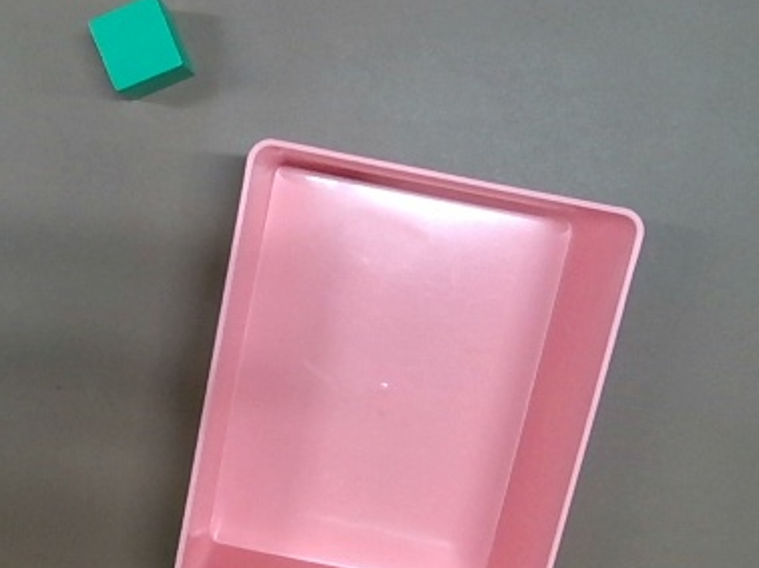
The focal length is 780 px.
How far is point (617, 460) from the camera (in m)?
0.587
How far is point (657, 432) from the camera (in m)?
0.582
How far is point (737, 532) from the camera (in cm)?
59.2
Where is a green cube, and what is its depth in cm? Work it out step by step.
Position in the image: (137, 41)
Endpoints: (103, 63), (176, 32)
Apparent size = sqrt((176 - 103)**2 + (63 - 32)**2) = 79 px
Actual size ~ 5.3 cm
Depth = focal length * actual size / apparent size = 780 * 5.3 / 79 = 52.3 cm
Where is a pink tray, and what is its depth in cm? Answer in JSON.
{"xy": [418, 322], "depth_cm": 57.5}
